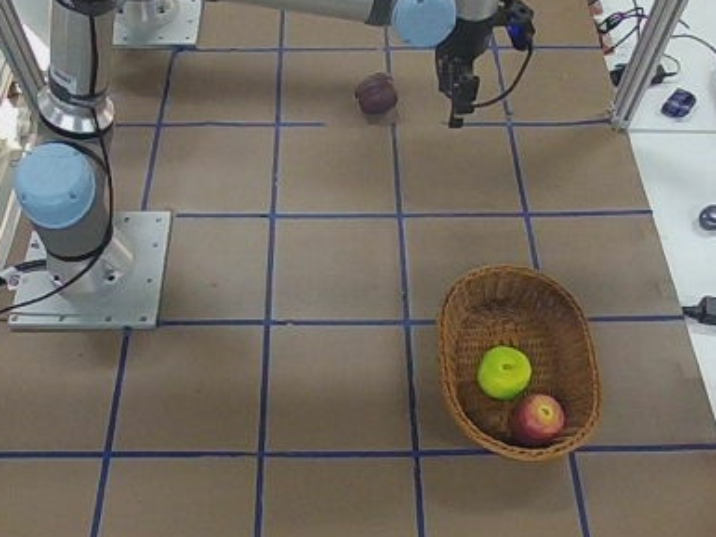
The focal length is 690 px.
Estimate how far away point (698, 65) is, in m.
1.628
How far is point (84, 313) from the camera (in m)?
1.180
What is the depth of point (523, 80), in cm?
149.3
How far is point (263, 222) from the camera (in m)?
1.297
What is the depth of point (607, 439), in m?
1.069
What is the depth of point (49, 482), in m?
1.044
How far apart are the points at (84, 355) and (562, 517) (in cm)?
80.4
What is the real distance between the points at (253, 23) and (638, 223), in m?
0.970
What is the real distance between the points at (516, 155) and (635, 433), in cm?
61.7
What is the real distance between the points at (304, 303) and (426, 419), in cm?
29.8
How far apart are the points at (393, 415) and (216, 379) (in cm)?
29.6
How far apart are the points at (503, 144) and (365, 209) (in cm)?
33.2
